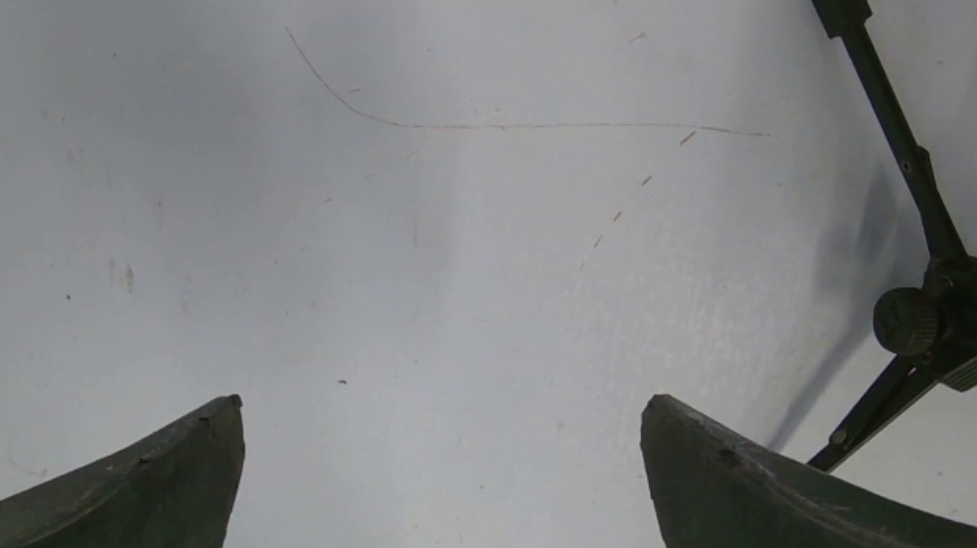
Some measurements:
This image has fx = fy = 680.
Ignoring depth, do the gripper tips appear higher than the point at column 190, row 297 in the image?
no
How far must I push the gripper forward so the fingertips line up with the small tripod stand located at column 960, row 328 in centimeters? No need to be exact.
5 centimetres
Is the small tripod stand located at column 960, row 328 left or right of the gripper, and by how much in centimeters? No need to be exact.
16 centimetres to the right
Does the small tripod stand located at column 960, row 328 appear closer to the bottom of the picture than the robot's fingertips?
no
